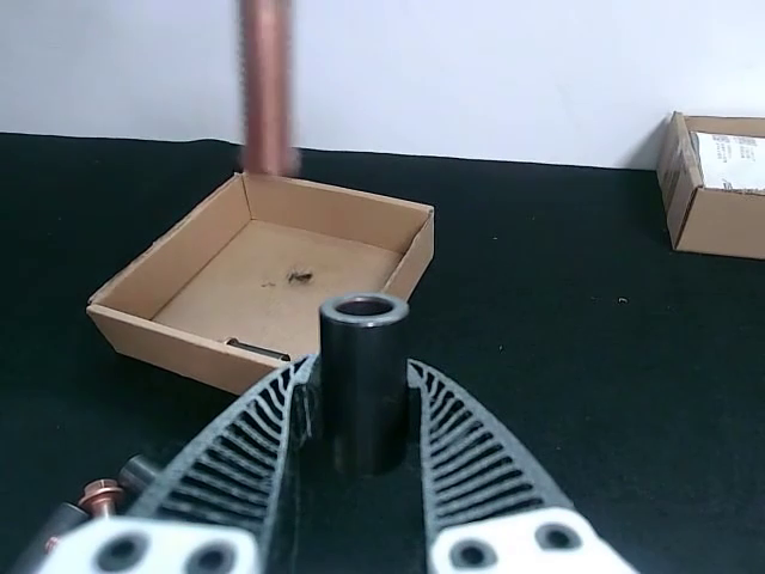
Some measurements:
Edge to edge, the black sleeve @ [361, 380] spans 2 cm.
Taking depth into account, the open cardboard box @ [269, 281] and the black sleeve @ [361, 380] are 27 cm apart.
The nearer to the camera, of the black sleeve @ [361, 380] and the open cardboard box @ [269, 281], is the black sleeve.
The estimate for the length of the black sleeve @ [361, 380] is 4 cm.
